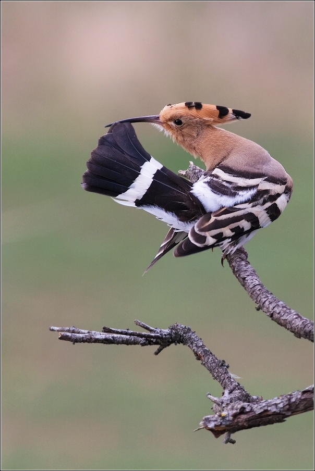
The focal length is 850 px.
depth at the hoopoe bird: 0.748 m.
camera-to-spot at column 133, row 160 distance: 0.756 m.
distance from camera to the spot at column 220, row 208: 0.744 m.
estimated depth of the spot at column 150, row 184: 0.740 m.
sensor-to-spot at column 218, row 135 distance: 0.844 m.
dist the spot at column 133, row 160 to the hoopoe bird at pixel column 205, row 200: 0.073 m.
